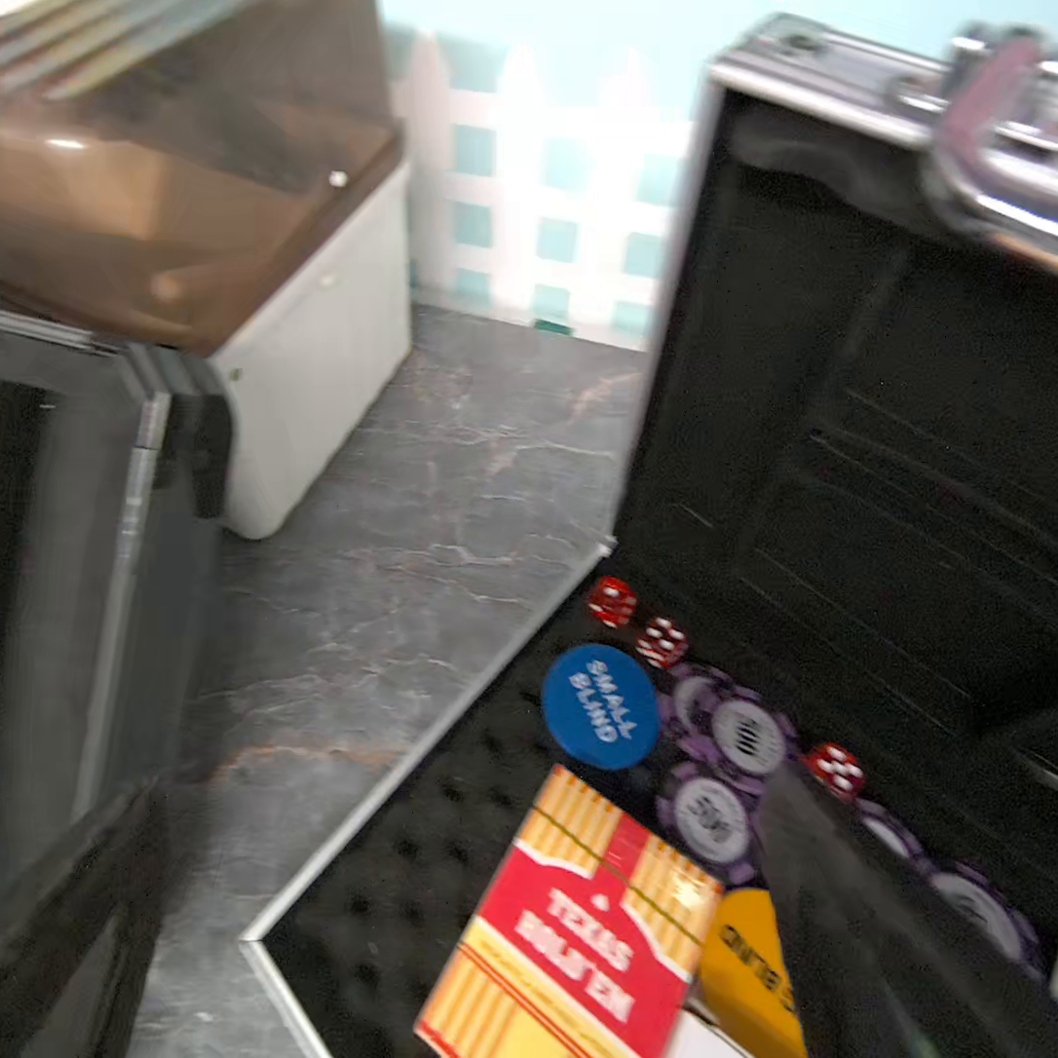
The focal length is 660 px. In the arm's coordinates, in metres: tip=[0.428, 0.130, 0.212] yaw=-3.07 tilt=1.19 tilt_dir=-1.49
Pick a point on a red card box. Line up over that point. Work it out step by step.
Red card box: pixel (571, 932)
Going straight down, the gripper lands at: (471, 972)
Gap right in the picture ≈ 0.034 m
Gap up in the picture ≈ 0.010 m
Picture right, in the arm's axes = (cos(yaw), sin(yaw)) = (cos(-3.07), sin(-3.07)) = (-0.997, -0.072)
Picture up, in the arm's axes = (-sin(yaw), cos(yaw)) = (0.072, -0.997)
Move = gap right · picture right + gap up · picture up = 0.034 · (-0.997, -0.072) + 0.010 · (0.072, -0.997) = (-0.033, -0.012) m
New position = tip + move = (0.428, 0.130) + (-0.033, -0.012) = (0.395, 0.118) m
Length of the move = √((-0.033)² + (-0.012)²) = 0.035 m
Lined up before the move (within 0.02 m)? 0.035 ≥ 0.02, so no
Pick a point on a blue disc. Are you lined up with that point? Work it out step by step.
Blue disc: pixel (600, 708)
Going straight down, the gripper lands at: (471, 972)
Gap right in the picture ≈ 0.055 m
Gap up in the picture ≈ 0.086 m
Picture right, in the arm's axes = (cos(yaw), sin(yaw)) = (cos(-3.07), sin(-3.07)) = (-0.997, -0.072)
Picture up, in the arm's axes = (-sin(yaw), cos(yaw)) = (0.072, -0.997)
Move = gap right · picture right + gap up · picture up = 0.055 · (-0.997, -0.072) + 0.086 · (0.072, -0.997) = (-0.049, -0.090) m
New position = tip + move = (0.428, 0.130) + (-0.049, -0.090) = (0.379, 0.040) m
Length of the move = √((-0.049)² + (-0.090)²) = 0.102 m
Lined up (within 0.02 m)? 0.102 ≥ 0.02, so no
